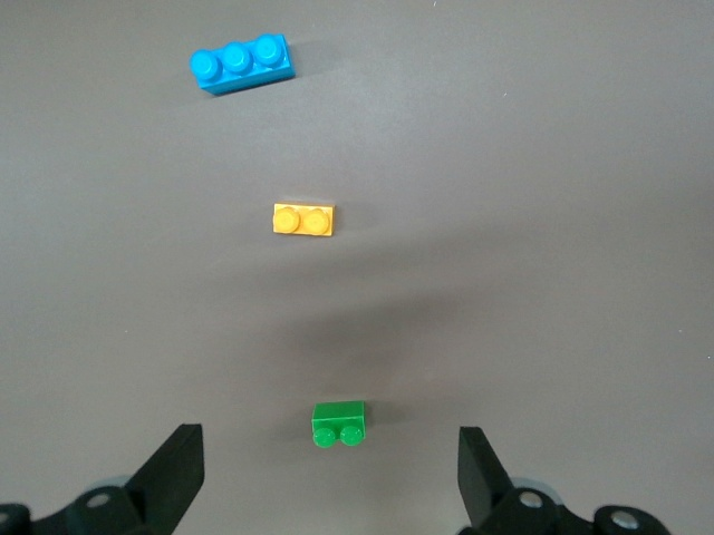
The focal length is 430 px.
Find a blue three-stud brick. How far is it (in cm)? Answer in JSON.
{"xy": [239, 66], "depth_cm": 41.1}
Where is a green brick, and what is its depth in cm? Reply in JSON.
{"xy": [336, 420], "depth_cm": 51.6}
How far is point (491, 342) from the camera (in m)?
0.533
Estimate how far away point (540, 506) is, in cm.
10.1
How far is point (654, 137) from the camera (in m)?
0.477
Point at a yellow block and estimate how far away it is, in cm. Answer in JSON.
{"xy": [310, 220], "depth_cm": 45.9}
